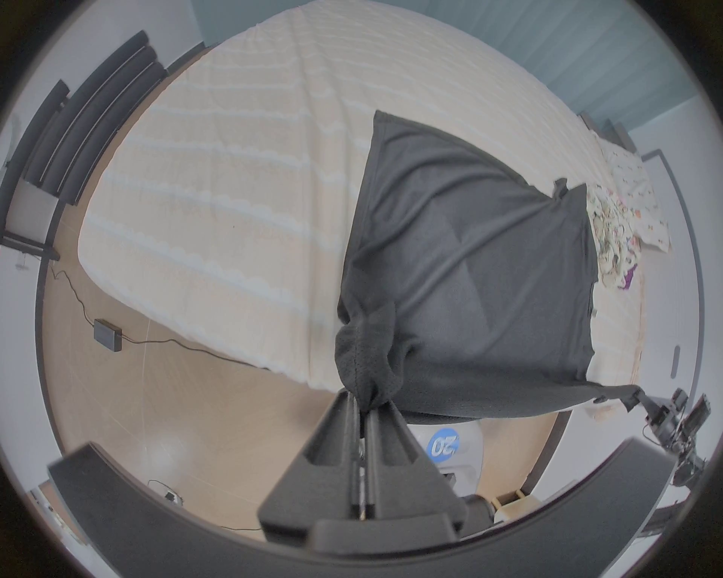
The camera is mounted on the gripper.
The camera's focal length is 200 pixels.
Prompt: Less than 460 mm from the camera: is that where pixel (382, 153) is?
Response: yes

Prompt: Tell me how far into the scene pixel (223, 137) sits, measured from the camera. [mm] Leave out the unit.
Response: 198

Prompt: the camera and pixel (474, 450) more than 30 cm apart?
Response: yes

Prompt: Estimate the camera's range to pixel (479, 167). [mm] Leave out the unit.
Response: 244

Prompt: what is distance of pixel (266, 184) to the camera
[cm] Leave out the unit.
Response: 20.1

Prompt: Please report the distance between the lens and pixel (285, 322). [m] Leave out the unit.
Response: 0.195

